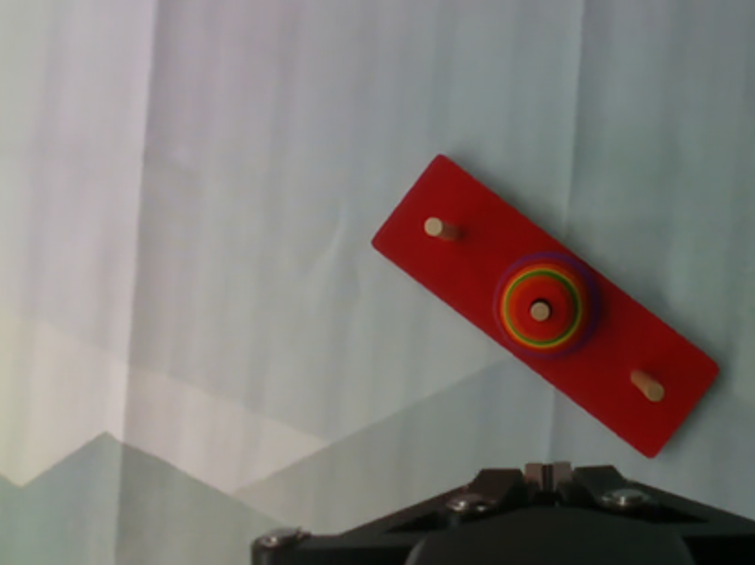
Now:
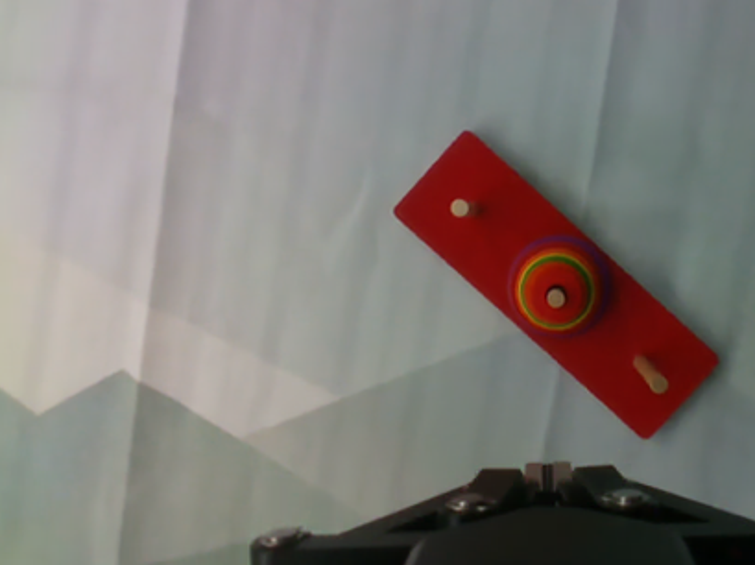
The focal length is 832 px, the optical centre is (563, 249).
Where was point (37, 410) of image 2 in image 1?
[20, 482]
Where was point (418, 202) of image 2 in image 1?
[395, 231]
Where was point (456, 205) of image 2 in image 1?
[430, 224]
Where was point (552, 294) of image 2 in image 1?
[536, 308]
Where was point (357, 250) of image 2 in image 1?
[337, 287]
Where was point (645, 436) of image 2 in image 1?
[650, 455]
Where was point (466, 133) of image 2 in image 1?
[439, 157]
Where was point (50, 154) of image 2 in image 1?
[22, 216]
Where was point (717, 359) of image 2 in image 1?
[717, 367]
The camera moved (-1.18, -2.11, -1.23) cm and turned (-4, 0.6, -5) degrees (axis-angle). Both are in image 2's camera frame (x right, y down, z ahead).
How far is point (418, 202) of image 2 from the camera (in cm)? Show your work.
Same point in image 1: (395, 231)
Lens distortion: small
Corrected for the turn = (395, 231) rotated by (4, -0.6, 5) degrees = (390, 158)
Parallax in y = 158 − 202 = -44 px
Pixels from centre = 158 − 249 = -91 px
Depth = (focal length × move down − pixels from centre × move ahead) / parallax = (832 × (-2.11) − (-91) × (-1.23)) / (-44) = (-1755.52 − 111.93) / (-44) = -1867.45 / (-44) = 42.4 cm
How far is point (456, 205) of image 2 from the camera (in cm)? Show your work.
Same point in image 1: (430, 224)
Lens distortion: small
Corrected for the turn = (430, 224) rotated by (4, -0.6, 5) degrees = (426, 154)
Parallax in y = 154 − 205 = -51 px
Pixels from centre = 154 − 249 = -95 px
Depth = (focal length × move down − pixels from centre × move ahead) / parallax = (832 × (-2.11) − (-95) × (-1.23)) / (-51) = (-1755.52 − 116.85) / (-51) = -1872.37 / (-51) = 36.7 cm
